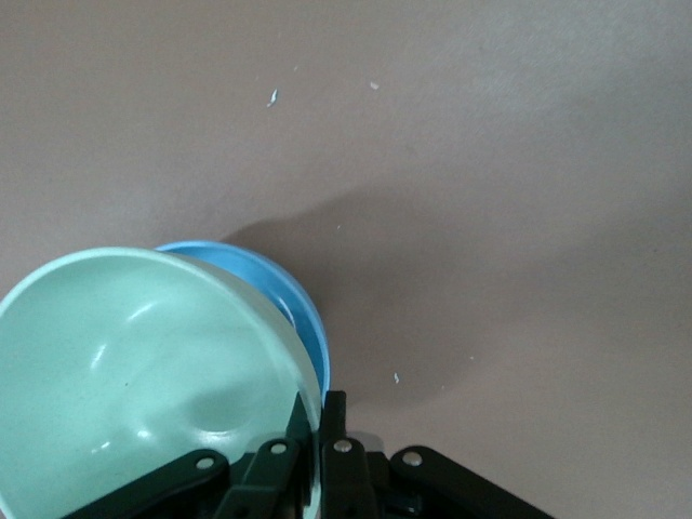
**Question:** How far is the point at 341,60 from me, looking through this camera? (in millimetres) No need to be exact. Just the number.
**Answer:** 230

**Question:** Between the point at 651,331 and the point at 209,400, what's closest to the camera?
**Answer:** point at 209,400

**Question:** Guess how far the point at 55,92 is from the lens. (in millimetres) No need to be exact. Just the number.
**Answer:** 254

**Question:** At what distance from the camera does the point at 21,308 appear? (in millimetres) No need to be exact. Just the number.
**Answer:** 150

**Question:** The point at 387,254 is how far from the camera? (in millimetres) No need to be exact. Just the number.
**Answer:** 247

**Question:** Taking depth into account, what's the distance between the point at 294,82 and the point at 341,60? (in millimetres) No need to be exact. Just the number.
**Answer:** 29

